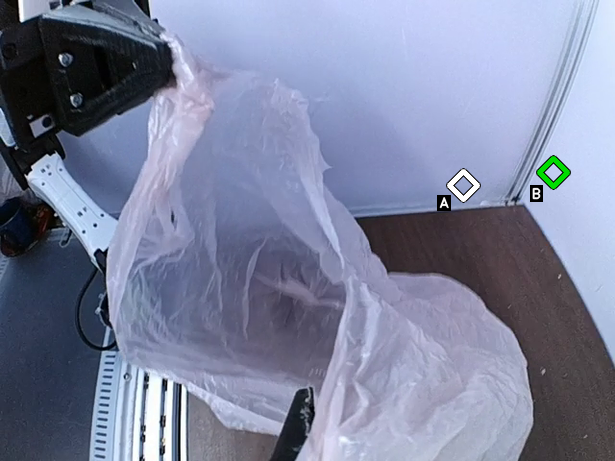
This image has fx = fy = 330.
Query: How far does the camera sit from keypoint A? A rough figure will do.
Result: Approximately 668 mm.
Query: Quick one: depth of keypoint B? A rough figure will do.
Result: It's 553 mm away.
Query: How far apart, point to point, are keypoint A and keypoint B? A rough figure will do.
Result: It's about 212 mm.
